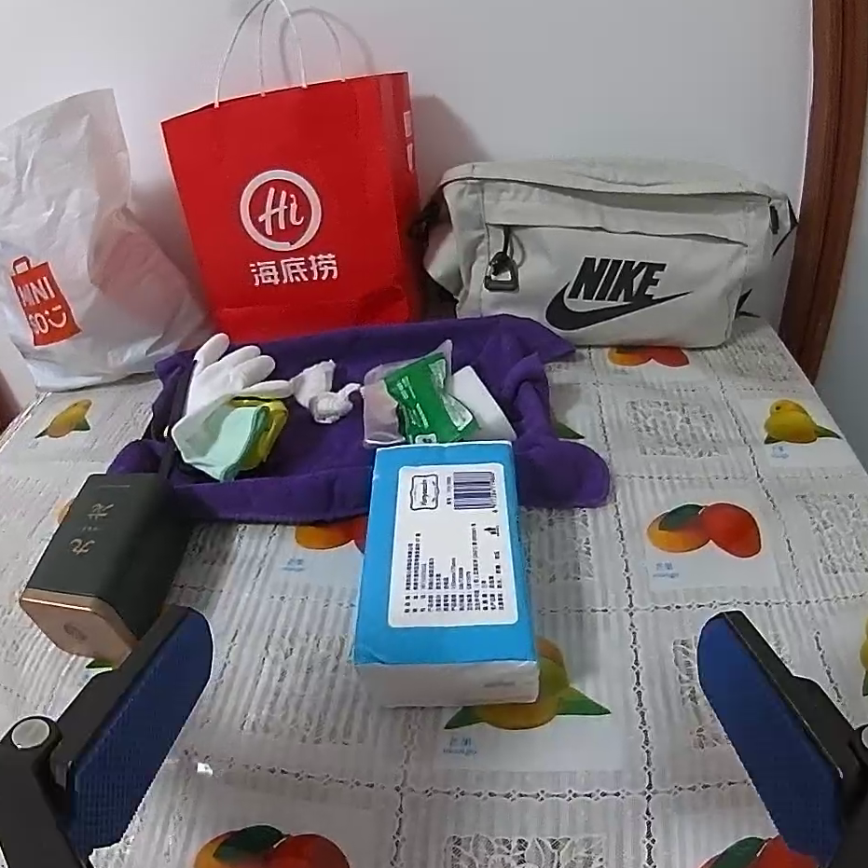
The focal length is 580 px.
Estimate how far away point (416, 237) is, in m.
0.575
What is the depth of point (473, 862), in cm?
22.4
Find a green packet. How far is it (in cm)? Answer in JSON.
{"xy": [431, 417], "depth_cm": 42.4}
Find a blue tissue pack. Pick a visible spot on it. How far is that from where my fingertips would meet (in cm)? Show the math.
Where the fingertips would meet: at (461, 605), depth ≈ 12.9 cm
Blue tissue pack: at (446, 606), depth ≈ 27.9 cm
Forward = object depth - fingertip depth = 27.9 - 12.9 = 15.0 cm
Right of the fingertips ≈ -0.6 cm
Down from the fingertips ≈ 4.2 cm
Straight-line distance = √(forward² + right² + down²) = √(15.0² + (-0.6)² + 4.2²) = 15.6 cm
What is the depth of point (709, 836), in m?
0.218
